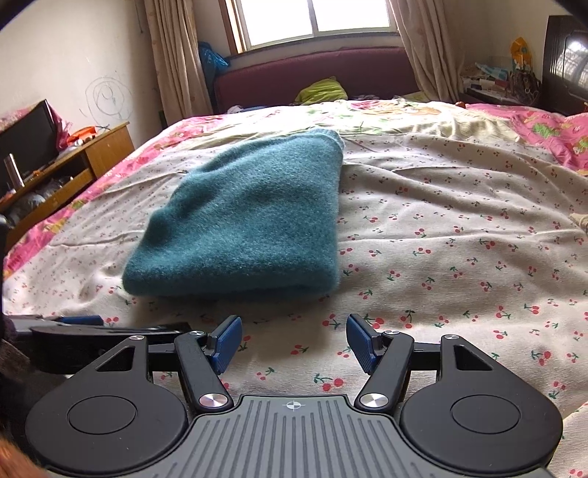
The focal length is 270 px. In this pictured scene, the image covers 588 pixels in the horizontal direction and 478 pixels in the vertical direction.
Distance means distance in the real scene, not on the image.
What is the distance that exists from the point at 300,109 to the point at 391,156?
0.704 m

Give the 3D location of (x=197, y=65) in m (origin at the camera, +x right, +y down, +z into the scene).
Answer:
(-0.805, -1.557, 1.766)

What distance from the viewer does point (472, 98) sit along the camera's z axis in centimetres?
114.0

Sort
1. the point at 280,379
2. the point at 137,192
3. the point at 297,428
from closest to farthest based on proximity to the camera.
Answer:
the point at 297,428 → the point at 280,379 → the point at 137,192

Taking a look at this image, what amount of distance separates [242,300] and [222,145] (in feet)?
1.814

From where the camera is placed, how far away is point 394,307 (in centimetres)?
21.2

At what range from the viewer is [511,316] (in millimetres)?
177

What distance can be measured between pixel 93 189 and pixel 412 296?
0.899m

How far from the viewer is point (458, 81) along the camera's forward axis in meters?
1.306

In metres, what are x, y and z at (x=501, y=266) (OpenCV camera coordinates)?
(0.202, 0.011, 0.213)

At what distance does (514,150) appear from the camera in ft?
1.343

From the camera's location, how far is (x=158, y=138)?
1.044 m

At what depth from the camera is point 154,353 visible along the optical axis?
7.8 cm

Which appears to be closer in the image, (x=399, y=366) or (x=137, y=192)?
(x=399, y=366)

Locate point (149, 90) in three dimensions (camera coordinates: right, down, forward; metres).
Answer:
(-1.275, -1.438, 1.837)

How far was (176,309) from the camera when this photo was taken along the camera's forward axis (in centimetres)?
25.5

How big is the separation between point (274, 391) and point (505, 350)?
0.159 metres

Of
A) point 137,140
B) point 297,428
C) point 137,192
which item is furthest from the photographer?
point 137,140

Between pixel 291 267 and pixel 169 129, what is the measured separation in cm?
127.0

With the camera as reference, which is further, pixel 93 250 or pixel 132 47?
pixel 132 47

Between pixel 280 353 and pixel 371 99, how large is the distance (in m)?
1.869

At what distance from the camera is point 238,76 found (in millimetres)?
1846

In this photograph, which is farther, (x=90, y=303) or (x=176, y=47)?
(x=176, y=47)
